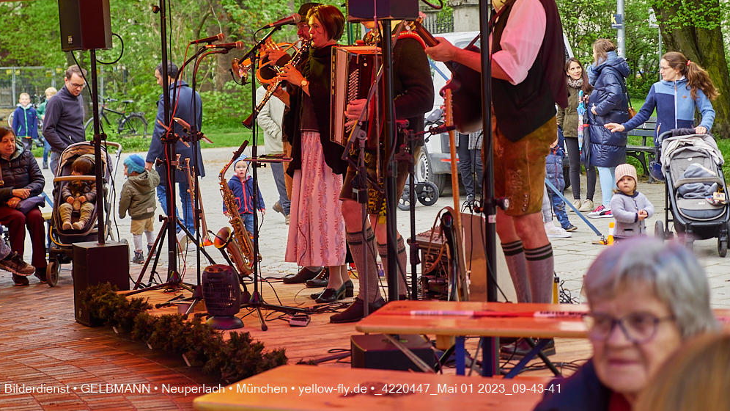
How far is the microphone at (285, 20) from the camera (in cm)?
484.8
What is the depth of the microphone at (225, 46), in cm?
508.6
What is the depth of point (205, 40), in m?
5.26
